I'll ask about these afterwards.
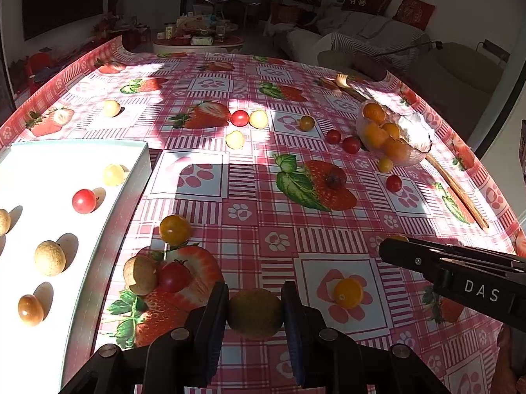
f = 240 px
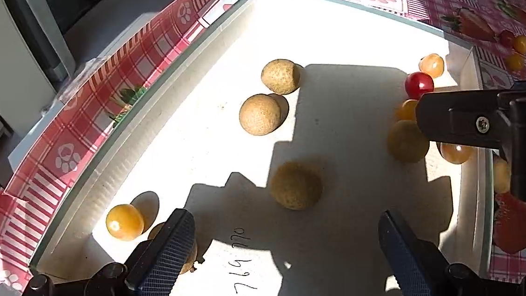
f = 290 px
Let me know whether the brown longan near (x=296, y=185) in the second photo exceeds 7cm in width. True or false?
false

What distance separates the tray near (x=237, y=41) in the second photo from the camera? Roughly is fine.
The tray near (x=237, y=41) in the second photo sits about 24cm away.

